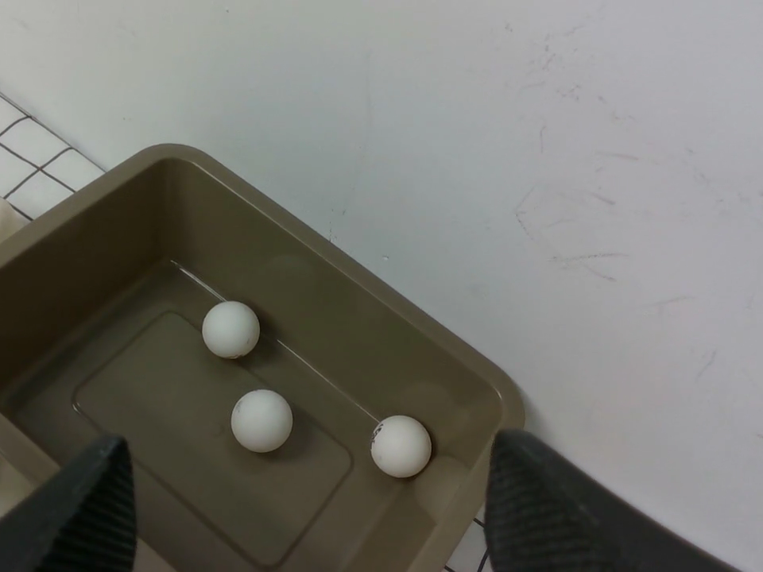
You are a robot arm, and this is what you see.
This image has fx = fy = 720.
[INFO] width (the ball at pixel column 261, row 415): 4.0 centimetres
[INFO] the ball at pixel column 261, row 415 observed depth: 46.1 centimetres
